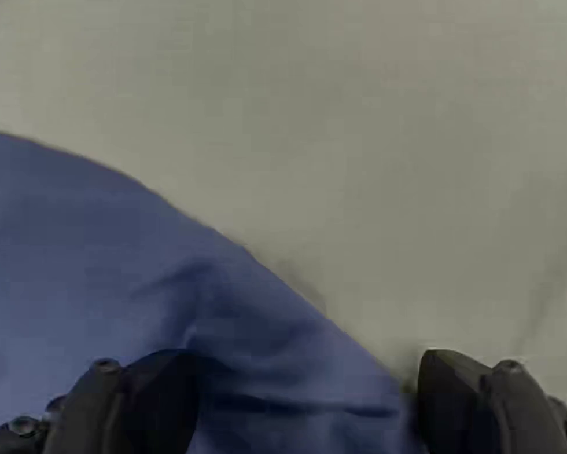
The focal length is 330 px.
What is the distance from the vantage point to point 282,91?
16.4 cm

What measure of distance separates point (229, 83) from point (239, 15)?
0.081 meters

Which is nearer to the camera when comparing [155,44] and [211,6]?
[155,44]

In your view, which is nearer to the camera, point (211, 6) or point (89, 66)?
point (89, 66)

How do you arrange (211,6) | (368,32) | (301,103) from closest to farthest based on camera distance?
(301,103)
(368,32)
(211,6)

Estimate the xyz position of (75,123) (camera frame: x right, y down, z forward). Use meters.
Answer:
(-0.126, -0.059, 0.166)

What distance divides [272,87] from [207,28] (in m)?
0.087

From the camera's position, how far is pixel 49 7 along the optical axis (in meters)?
0.275

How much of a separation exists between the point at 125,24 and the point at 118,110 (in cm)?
11.6

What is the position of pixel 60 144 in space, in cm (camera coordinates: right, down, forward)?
(-13.1, -4.6, 16.0)

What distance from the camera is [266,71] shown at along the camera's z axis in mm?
172

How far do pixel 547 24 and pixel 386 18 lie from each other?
183 mm

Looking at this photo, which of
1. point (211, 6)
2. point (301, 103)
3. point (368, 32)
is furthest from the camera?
point (211, 6)

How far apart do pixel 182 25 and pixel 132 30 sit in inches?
1.76

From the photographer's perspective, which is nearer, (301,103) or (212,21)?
(301,103)

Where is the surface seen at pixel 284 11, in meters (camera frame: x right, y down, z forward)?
(-0.002, -0.155, 0.204)

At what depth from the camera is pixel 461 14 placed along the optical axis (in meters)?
0.202

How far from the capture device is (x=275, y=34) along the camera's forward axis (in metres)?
0.189

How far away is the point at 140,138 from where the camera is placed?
155 mm

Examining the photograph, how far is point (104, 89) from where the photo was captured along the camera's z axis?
17.8cm

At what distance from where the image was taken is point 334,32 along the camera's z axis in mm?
189

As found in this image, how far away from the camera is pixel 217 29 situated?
198 millimetres

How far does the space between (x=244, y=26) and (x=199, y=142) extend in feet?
0.351
